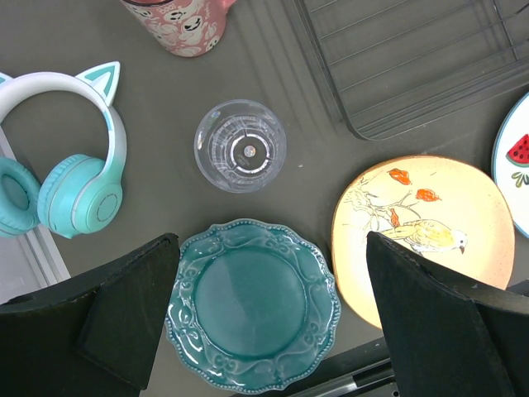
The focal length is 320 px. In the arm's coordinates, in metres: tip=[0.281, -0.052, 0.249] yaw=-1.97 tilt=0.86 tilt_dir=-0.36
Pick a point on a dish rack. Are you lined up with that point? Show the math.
Dish rack: at (395, 65)
Going straight down, the gripper lands at: (283, 213)
Error right in the image ~ 0.128 m
Error up in the image ~ 0.167 m
Image right, in the arm's axes = (cos(yaw), sin(yaw)) = (cos(-1.97), sin(-1.97)) = (-0.389, -0.921)
Image up, in the arm's axes = (-sin(yaw), cos(yaw)) = (0.921, -0.389)
Move = error right * image right + error up * image up = 0.128 * (-0.389, -0.921) + 0.167 * (0.921, -0.389) = (0.104, -0.183) m
New position = tip + move = (0.281, -0.052) + (0.104, -0.183) = (0.385, -0.235) m
Distance to move = sqrt(0.104**2 + (-0.183)**2) = 0.210 m
Lined up (within 0.02 m)? 0.210 >= 0.02, so no
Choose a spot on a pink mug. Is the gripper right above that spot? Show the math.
Pink mug: at (188, 26)
Going straight down, the gripper lands at: (283, 213)
Error right in the image ~ -0.086 m
Error up in the image ~ 0.182 m
Image right, in the arm's axes = (cos(yaw), sin(yaw)) = (cos(-1.97), sin(-1.97)) = (-0.389, -0.921)
Image up, in the arm's axes = (-sin(yaw), cos(yaw)) = (0.921, -0.389)
Move = error right * image right + error up * image up = -0.086 * (-0.389, -0.921) + 0.182 * (0.921, -0.389) = (0.201, 0.008) m
New position = tip + move = (0.281, -0.052) + (0.201, 0.008) = (0.482, -0.044) m
Distance to move = sqrt(0.201**2 + 0.008**2) = 0.201 m
Lined up (within 0.02 m)? 0.201 >= 0.02, so no
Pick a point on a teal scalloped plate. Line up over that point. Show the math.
Teal scalloped plate: at (252, 318)
Going straight down, the gripper lands at: (283, 213)
Error right in the image ~ -0.038 m
Error up in the image ~ -0.124 m
Image right, in the arm's axes = (cos(yaw), sin(yaw)) = (cos(-1.97), sin(-1.97)) = (-0.389, -0.921)
Image up, in the arm's axes = (-sin(yaw), cos(yaw)) = (0.921, -0.389)
Move = error right * image right + error up * image up = -0.038 * (-0.389, -0.921) + (-0.124) * (0.921, -0.389) = (-0.099, 0.083) m
New position = tip + move = (0.281, -0.052) + (-0.099, 0.083) = (0.182, 0.031) m
Distance to move = sqrt((-0.099)**2 + 0.083**2) = 0.129 m
Lined up already (within 0.02 m)? 0.129 >= 0.02, so no
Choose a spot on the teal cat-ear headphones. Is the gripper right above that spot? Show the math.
Teal cat-ear headphones: at (78, 200)
Going straight down, the gripper lands at: (283, 213)
Error right in the image ~ -0.201 m
Error up in the image ~ 0.018 m
Image right, in the arm's axes = (cos(yaw), sin(yaw)) = (cos(-1.97), sin(-1.97)) = (-0.389, -0.921)
Image up, in the arm's axes = (-sin(yaw), cos(yaw)) = (0.921, -0.389)
Move = error right * image right + error up * image up = -0.201 * (-0.389, -0.921) + 0.018 * (0.921, -0.389) = (0.095, 0.178) m
New position = tip + move = (0.281, -0.052) + (0.095, 0.178) = (0.376, 0.126) m
Distance to move = sqrt(0.095**2 + 0.178**2) = 0.202 m
Lined up (within 0.02 m)? 0.202 >= 0.02, so no
